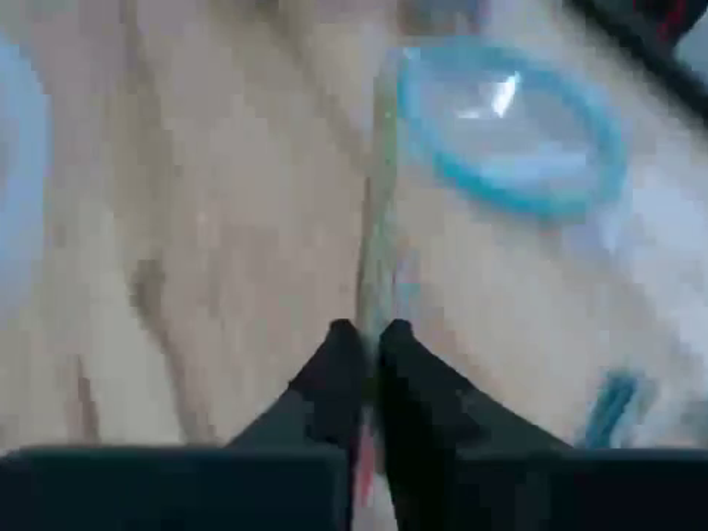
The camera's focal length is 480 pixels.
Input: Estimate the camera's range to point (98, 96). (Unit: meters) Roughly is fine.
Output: Roughly 0.27 meters
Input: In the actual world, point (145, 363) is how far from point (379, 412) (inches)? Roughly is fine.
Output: Roughly 5 inches
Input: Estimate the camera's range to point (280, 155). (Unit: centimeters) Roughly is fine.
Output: Roughly 28 centimeters
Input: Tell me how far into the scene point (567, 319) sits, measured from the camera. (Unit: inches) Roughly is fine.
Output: Roughly 10 inches
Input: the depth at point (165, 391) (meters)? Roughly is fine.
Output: Roughly 0.19 meters
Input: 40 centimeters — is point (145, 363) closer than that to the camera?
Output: Yes
